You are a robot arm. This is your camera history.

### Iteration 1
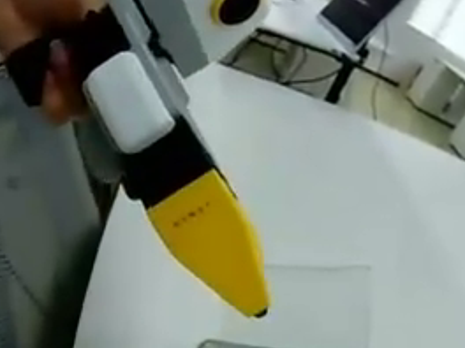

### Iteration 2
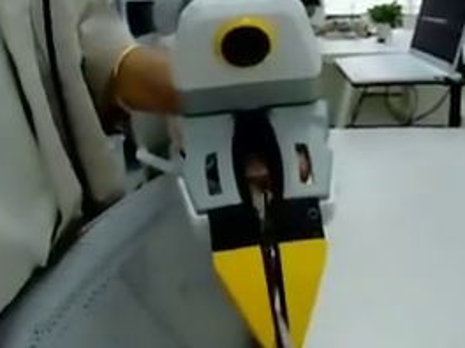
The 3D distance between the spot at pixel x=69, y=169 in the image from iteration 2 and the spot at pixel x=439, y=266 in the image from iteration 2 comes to 36 centimeters.
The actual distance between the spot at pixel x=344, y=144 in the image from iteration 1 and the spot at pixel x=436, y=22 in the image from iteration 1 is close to 487 centimeters.
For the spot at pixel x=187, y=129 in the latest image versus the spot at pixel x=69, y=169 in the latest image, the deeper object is the spot at pixel x=69, y=169 in the latest image.
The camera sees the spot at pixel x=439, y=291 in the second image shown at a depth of 32 centimeters.
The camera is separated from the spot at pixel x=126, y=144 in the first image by 12 centimeters.
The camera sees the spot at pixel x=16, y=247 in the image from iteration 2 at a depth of 17 centimeters.
